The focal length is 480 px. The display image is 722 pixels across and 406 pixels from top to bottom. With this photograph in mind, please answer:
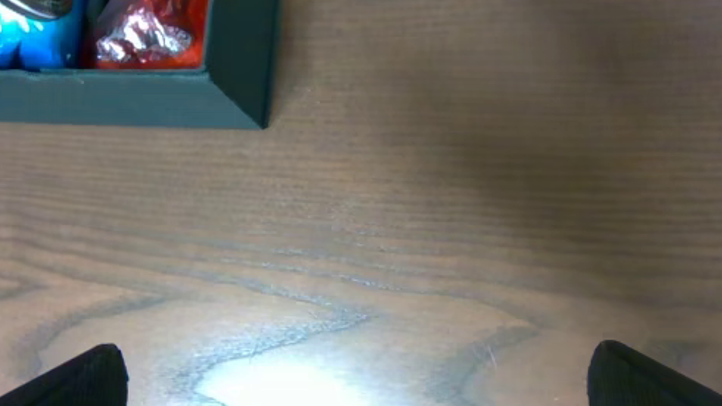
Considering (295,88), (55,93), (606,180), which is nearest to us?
(55,93)

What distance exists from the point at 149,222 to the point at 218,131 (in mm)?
65

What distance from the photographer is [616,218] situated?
9.62 inches

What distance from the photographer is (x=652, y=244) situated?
0.789ft

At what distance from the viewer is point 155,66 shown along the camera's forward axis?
0.783 feet

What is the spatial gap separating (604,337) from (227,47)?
229 mm

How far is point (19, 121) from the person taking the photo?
0.29 metres

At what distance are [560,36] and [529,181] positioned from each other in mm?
83

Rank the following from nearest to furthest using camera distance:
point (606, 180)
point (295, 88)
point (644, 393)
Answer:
1. point (644, 393)
2. point (606, 180)
3. point (295, 88)

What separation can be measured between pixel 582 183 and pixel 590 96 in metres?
0.05

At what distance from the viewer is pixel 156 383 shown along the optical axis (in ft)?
0.84

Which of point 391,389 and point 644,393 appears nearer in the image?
point 644,393

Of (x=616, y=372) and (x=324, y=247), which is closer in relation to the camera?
(x=616, y=372)

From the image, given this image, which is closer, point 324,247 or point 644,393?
point 644,393

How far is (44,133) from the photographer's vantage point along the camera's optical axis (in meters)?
0.29

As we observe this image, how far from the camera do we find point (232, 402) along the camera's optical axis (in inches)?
9.84

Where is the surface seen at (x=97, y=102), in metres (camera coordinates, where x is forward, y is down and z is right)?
(0.238, -0.051, -0.133)

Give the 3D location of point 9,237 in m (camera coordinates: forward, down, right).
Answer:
(0.278, 0.021, -0.209)

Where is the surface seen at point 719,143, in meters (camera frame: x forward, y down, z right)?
(0.244, -0.030, 0.182)

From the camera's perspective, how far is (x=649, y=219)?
242mm

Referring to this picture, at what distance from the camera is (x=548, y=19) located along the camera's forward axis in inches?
10.38

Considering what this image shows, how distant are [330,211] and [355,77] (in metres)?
0.08

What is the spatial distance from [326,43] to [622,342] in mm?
222
